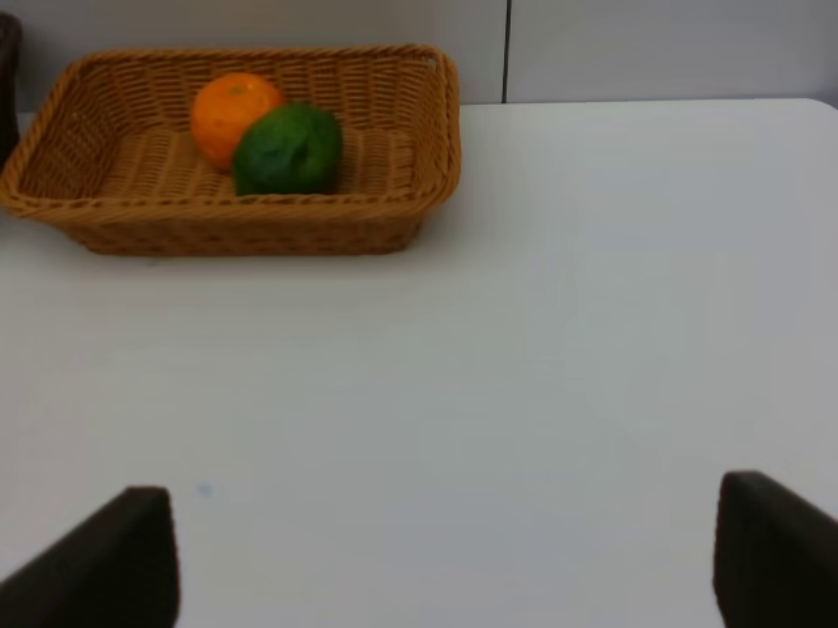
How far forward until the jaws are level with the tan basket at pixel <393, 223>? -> Around 39.7 cm forward.
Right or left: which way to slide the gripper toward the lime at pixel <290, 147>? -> Pretty sure it's left.
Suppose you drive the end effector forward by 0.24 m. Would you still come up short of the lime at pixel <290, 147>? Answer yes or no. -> Yes.
